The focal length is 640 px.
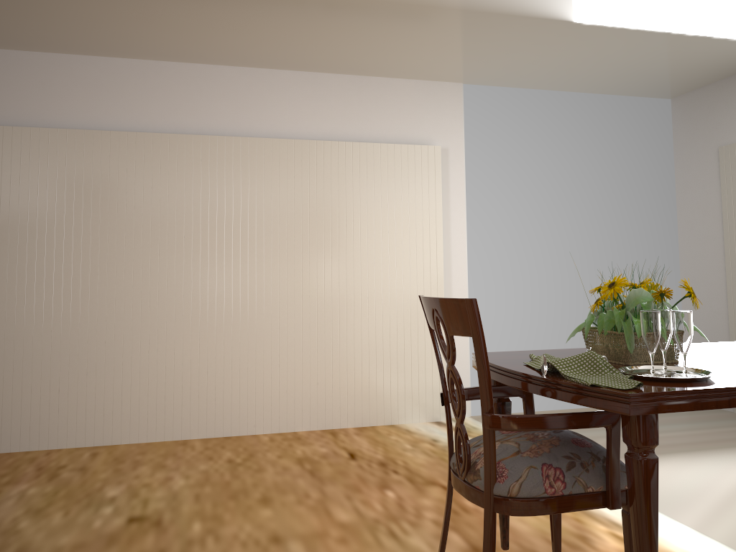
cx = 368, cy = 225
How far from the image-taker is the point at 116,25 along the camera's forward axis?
363 cm

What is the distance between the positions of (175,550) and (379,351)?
2.19 metres

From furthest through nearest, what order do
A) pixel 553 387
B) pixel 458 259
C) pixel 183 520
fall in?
pixel 458 259, pixel 183 520, pixel 553 387

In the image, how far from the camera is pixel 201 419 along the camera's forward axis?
4026mm

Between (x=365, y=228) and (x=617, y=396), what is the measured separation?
126 inches

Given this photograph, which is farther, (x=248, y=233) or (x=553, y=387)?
(x=248, y=233)

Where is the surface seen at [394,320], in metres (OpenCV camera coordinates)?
(0.18, 0.66, 4.40)

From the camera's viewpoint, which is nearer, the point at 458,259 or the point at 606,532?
the point at 606,532

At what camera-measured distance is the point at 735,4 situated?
3442mm

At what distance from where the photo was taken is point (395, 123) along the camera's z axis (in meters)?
4.60

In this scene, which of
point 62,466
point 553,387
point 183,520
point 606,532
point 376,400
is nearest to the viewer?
point 553,387

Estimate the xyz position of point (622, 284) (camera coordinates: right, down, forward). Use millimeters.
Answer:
(660, 153, 1650)

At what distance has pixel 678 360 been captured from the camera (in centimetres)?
171

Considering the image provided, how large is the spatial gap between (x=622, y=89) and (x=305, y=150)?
8.43 ft

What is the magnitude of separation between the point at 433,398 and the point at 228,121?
237 cm

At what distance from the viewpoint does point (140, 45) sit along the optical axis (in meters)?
3.94

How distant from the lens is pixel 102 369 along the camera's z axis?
390 cm

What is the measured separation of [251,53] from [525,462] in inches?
131

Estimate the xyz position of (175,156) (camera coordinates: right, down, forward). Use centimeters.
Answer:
(-125, -45, 412)

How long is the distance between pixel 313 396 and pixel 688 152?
3495 mm

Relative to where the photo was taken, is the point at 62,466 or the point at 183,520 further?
the point at 62,466

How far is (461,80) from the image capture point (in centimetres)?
470

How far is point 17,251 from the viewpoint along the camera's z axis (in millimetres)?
3836
